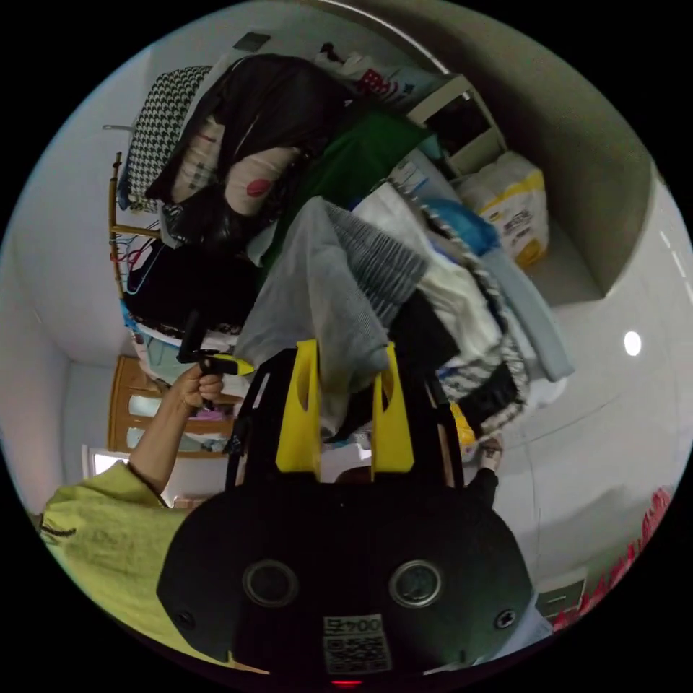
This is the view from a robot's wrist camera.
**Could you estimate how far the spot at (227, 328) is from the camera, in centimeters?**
51.1 centimeters

